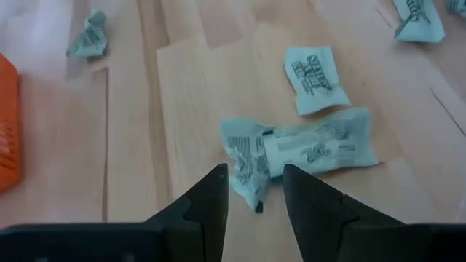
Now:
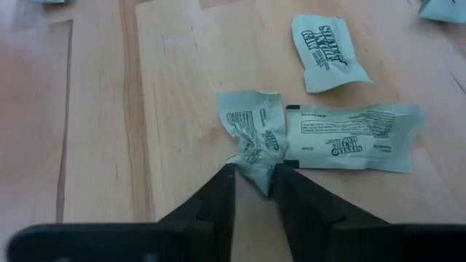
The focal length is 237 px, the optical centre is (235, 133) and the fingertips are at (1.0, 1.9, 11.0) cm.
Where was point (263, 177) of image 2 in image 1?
[252, 196]
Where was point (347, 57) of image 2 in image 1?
[331, 82]
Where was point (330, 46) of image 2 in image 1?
[316, 73]
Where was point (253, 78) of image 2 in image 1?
[253, 105]
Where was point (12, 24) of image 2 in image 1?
[65, 75]
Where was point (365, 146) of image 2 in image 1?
[333, 149]
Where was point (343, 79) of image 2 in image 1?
[326, 103]
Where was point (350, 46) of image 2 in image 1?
[334, 72]
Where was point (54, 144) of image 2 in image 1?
[98, 166]
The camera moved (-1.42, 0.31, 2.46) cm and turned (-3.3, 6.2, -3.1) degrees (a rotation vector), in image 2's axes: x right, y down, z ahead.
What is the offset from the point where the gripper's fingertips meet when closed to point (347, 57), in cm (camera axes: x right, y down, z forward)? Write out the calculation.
Same point in image 1: (331, 82)
Lens distortion: small
With the camera's turn undone = (331, 82) rotated by (3.3, -6.2, 3.1) degrees = (306, 74)
Parallax in x = 306 - 347 = -41 px
Pixels from centre = 306 - 235 = 71 px
Depth = (focal length * move right - pixels from centre * move ahead) / parallax = (237 * (-1.42) - 71 * 2.46) / (-41) = (-336.54 - 174.66) / (-41) = -511.2 / (-41) = 12.5 cm
Right of the camera = (x - centre x) * depth / focal length = (347 - 235) * 12.5 / 237 = 5.9 cm
Down from the camera = (y - centre y) * depth / focal length = (57 - 133) * 12.5 / 237 = -4.0 cm
Offset = (right, down, depth) - fingertips = (5.9, -4.0, 12.5) - (1.0, 1.9, 11.0) = (4.9, -5.9, 1.5) cm
Would closing now pinch that exact spot? no
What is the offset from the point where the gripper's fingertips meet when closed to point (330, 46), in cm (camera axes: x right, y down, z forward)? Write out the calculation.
Same point in image 1: (316, 73)
Lens distortion: small
With the camera's turn undone = (316, 73) rotated by (3.3, -6.2, 3.1) degrees = (293, 64)
Parallax in x = 293 - 330 = -37 px
Pixels from centre = 293 - 235 = 58 px
Depth = (focal length * move right - pixels from centre * move ahead) / parallax = (237 * (-1.42) - 58 * 2.46) / (-37) = (-336.54 - 142.68) / (-37) = -479.22 / (-37) = 13.0 cm
Right of the camera = (x - centre x) * depth / focal length = (330 - 235) * 13.0 / 237 = 5.2 cm
Down from the camera = (y - centre y) * depth / focal length = (46 - 133) * 13.0 / 237 = -4.8 cm
Offset = (right, down, depth) - fingertips = (5.2, -4.8, 13.0) - (1.0, 1.9, 11.0) = (4.2, -6.7, 2.0) cm
Would closing now pinch that exact spot? no
